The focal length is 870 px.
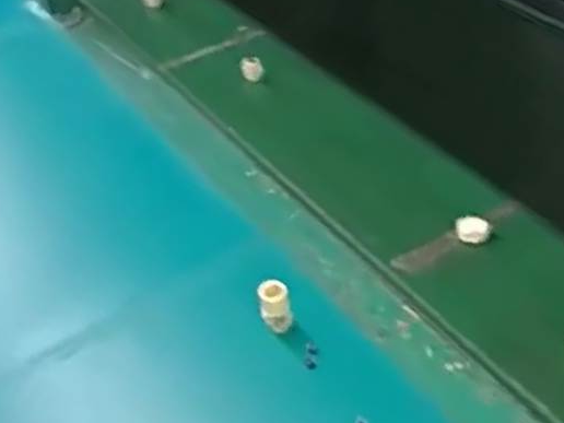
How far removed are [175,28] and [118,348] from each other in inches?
22.64

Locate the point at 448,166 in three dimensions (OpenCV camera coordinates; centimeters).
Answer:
(17.1, -4.6, 88.2)

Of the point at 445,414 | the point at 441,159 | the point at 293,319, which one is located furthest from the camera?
the point at 441,159

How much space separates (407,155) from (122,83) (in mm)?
315

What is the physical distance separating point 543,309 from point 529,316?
0.045ft

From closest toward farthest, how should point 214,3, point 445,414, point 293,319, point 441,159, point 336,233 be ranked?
point 445,414
point 293,319
point 336,233
point 441,159
point 214,3

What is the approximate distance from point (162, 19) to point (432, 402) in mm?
723

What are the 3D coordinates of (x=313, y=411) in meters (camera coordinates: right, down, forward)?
(0.021, 0.134, 0.581)

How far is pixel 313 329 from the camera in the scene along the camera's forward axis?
2.068 feet

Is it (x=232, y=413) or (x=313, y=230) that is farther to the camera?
(x=313, y=230)

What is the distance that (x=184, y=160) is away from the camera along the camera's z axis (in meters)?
0.82

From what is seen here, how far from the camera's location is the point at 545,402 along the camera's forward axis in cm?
57.4

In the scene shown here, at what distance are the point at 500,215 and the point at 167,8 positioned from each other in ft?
1.94

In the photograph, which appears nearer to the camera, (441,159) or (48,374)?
(48,374)

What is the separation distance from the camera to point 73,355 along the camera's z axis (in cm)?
65.6

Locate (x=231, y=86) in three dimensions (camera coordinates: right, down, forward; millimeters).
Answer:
(-54, -132, 924)

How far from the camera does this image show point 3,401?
0.63 metres

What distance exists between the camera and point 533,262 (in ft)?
2.25

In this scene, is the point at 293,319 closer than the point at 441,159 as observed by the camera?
Yes

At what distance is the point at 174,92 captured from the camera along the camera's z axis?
0.92 meters

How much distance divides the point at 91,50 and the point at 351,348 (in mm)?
560

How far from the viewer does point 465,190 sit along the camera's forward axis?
87.8 centimetres

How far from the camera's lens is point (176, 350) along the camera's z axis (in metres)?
0.64
